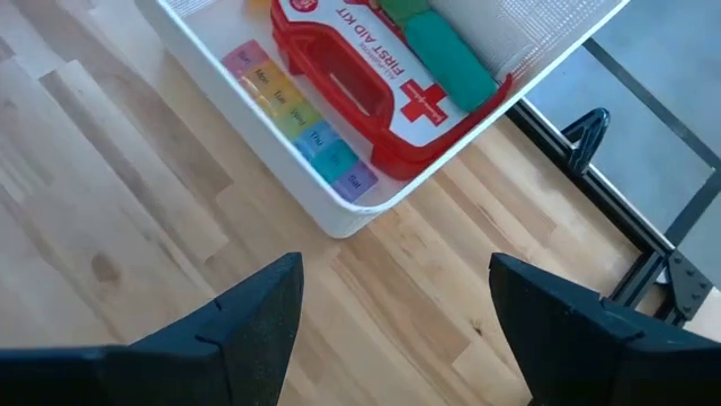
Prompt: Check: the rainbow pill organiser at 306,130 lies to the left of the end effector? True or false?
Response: true

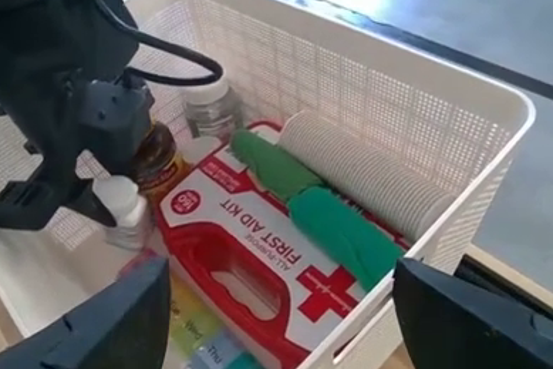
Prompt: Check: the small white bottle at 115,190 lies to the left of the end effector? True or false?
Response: true

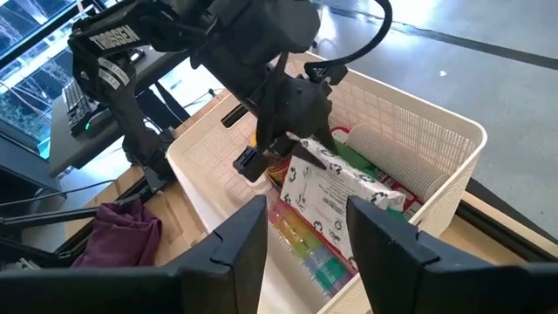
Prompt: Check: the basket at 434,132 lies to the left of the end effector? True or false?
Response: false

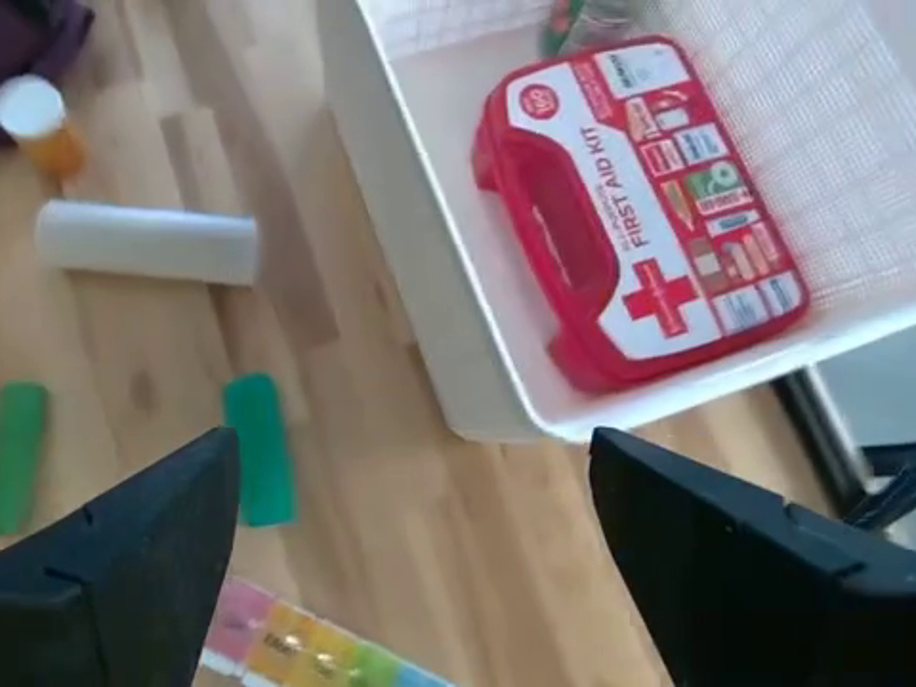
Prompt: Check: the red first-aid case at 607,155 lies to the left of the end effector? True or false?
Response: false

